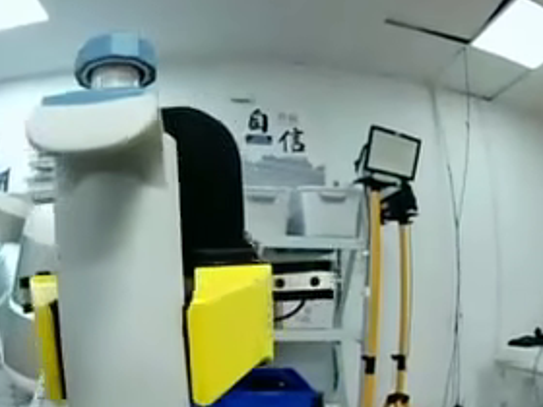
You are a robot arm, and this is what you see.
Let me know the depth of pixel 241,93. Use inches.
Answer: Looks like 101 in.
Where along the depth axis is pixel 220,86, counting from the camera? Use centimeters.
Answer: 256 cm from the camera.
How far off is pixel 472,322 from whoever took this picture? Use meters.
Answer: Pixel 472,322 sits about 2.43 m away.
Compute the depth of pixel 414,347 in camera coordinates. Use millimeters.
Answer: Depth: 2321 mm.
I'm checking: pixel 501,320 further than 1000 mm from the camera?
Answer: Yes.
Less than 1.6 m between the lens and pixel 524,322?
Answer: No.
